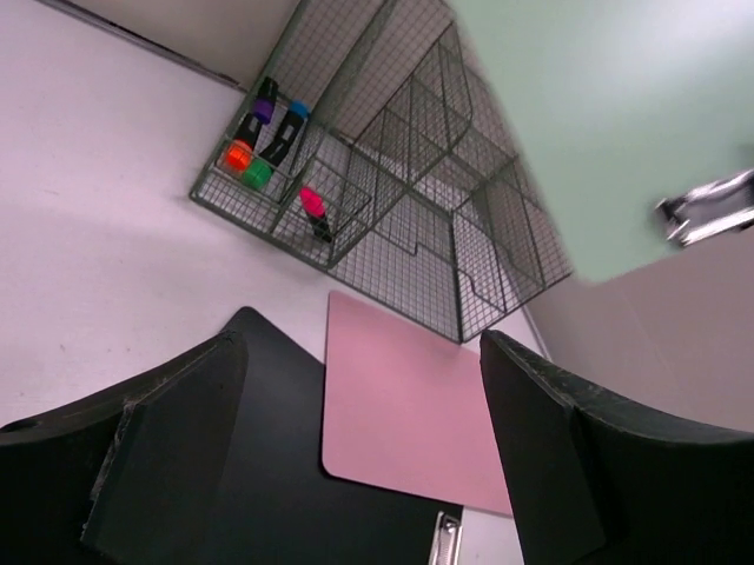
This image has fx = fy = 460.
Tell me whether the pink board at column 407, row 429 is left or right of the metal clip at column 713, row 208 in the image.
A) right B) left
B)
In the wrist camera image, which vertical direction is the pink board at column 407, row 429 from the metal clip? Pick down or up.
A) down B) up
A)
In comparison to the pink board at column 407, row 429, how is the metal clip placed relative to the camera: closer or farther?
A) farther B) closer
B)
